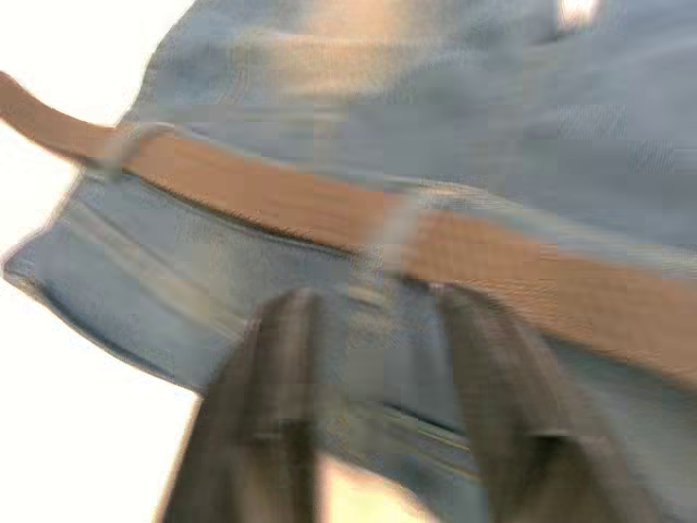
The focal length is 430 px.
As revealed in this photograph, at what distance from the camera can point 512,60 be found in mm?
164

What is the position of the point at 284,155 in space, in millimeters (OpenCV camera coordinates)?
(-23, -41, 168)

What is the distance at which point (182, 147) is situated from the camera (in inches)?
7.40

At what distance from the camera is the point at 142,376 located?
15.6 centimetres

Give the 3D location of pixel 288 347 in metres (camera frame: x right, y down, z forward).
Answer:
(-0.009, 0.015, 0.072)

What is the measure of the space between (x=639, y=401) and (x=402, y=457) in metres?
0.054

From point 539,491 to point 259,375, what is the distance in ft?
0.148

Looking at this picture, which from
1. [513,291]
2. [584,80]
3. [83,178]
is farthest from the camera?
[83,178]

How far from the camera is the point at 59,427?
17.2 centimetres

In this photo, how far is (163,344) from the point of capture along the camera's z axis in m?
0.150

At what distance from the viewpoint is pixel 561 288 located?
0.344 feet

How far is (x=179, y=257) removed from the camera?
163 millimetres

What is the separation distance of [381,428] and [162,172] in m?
0.141

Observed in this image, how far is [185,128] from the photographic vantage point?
19.8 centimetres

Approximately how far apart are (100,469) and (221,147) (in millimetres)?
134

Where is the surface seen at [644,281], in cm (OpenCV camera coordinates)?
(7.3, 0.5, 10.1)

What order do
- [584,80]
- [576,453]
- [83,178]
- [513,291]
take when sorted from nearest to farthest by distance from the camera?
[576,453], [513,291], [584,80], [83,178]

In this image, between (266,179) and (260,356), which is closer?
(260,356)

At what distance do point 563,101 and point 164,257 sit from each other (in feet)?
0.517

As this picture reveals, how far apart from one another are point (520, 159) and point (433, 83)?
55mm

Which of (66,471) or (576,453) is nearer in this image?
(576,453)

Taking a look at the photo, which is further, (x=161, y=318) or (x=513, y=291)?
(x=161, y=318)

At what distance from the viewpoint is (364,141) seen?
0.163 m
